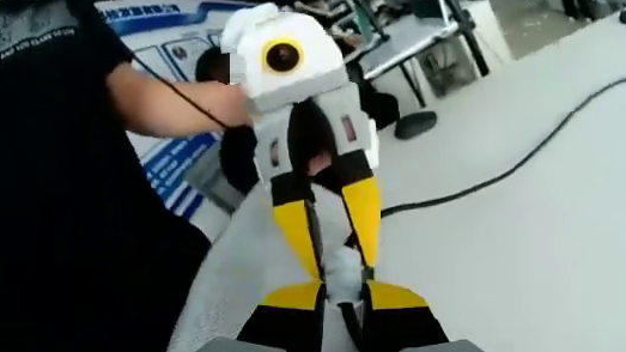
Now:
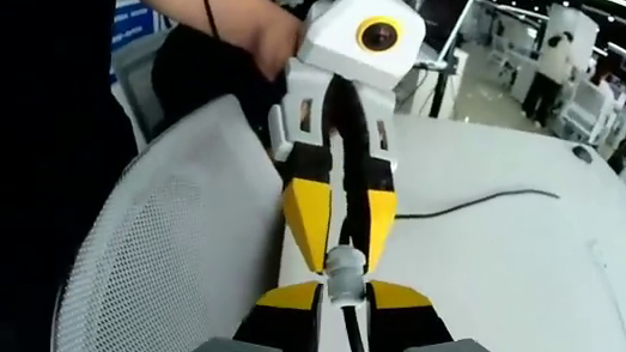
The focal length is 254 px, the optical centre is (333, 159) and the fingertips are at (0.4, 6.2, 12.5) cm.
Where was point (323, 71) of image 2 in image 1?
[281, 108]
